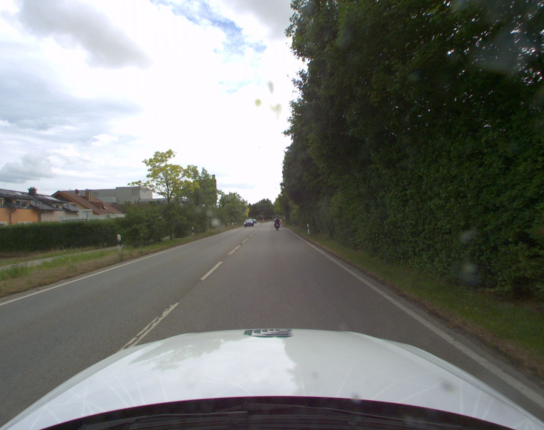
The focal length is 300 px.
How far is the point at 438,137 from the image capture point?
6387mm

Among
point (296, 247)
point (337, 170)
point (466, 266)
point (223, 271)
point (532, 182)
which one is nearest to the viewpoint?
point (532, 182)

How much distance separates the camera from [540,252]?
4737 millimetres

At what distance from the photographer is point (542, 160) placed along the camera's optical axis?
168 inches

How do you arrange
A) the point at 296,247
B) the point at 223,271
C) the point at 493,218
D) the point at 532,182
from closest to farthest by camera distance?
the point at 532,182
the point at 493,218
the point at 223,271
the point at 296,247

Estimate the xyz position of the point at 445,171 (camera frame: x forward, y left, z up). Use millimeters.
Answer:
(6028, -3470, 864)

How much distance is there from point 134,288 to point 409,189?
6821 mm

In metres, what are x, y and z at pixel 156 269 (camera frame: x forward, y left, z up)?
(9.18, 3.63, -1.69)

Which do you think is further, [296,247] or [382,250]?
[296,247]

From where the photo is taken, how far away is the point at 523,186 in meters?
4.53

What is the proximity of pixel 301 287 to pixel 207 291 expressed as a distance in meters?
2.01

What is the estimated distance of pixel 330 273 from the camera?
7929mm

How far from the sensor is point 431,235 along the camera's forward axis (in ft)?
22.9

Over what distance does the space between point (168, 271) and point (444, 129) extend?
7987 millimetres

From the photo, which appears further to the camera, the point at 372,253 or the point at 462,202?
the point at 372,253

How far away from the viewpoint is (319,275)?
24.9 ft

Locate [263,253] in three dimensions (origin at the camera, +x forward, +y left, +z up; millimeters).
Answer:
(12428, 375, -1615)

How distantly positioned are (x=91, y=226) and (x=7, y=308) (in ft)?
57.3

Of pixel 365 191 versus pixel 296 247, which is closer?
pixel 365 191

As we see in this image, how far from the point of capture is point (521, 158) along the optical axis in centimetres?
444

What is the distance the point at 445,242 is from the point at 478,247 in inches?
41.6

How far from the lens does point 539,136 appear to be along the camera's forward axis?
4188 millimetres

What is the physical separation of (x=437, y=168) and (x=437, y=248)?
5.84 feet
